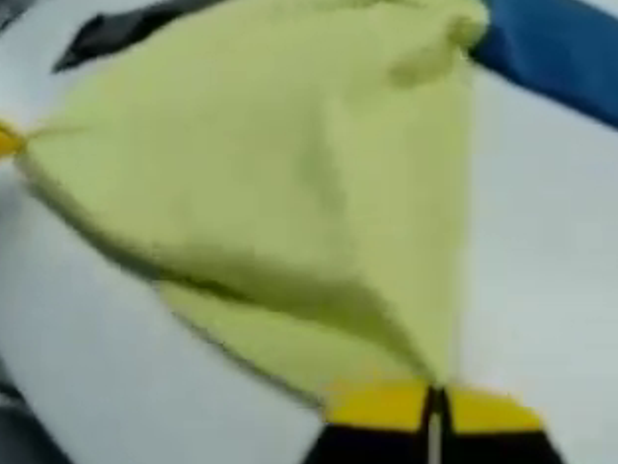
<question>How far are the point at 573,449 and the point at 103,397 from each other in cm? A rough figure will do. Number only.</question>
<answer>20</answer>
<question>How far are the point at 316,81 and the point at 474,253 from each other in cm? A rough figure will do. Number only.</question>
<answer>14</answer>
<question>How far are the point at 147,413 and the point at 512,243 from each other in cm? A rough figure will do. Number only.</question>
<answer>17</answer>
<question>camera to the point at 474,253 distance pls
Report lengths in cm. A rough figure will do. Number only.</question>
<answer>16</answer>
<question>Depth-wise, the point at 316,81 or the point at 103,397: which comes first?</question>
<answer>point at 103,397</answer>
<question>How big is the depth gap between the point at 512,243 and the point at 573,449 in cm? A rough figure will do. Number only.</question>
<answer>5</answer>
